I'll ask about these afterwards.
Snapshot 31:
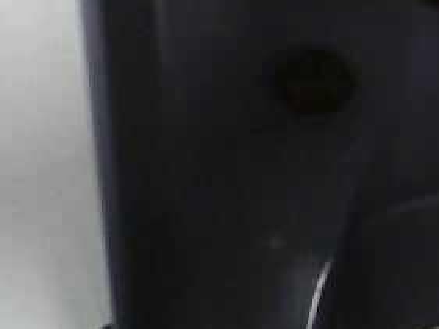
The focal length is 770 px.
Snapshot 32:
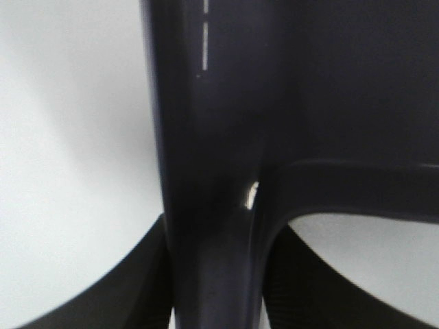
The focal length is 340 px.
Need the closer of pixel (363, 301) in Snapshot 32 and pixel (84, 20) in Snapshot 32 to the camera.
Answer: pixel (363, 301) in Snapshot 32
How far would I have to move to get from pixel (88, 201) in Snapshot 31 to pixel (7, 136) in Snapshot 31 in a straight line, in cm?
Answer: 1.6 centimetres
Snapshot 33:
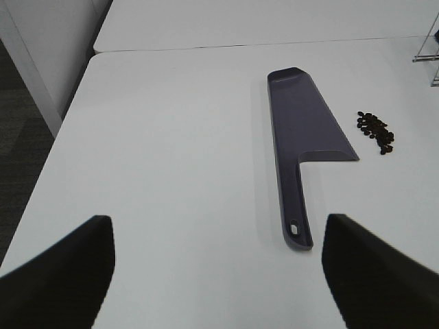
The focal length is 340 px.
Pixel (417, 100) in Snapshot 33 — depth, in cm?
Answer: 56.3 centimetres
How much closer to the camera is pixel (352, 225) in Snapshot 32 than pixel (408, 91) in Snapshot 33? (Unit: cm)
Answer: 45.5 centimetres
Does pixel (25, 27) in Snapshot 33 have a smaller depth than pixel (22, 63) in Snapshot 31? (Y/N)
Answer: N
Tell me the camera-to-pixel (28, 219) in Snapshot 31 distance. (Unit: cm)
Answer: 12.4 centimetres
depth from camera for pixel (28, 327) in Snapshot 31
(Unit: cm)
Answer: 13.7 centimetres
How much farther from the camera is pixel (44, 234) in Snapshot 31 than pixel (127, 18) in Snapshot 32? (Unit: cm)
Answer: 2.2 centimetres
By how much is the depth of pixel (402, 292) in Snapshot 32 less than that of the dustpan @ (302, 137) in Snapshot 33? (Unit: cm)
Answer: 37.5 centimetres
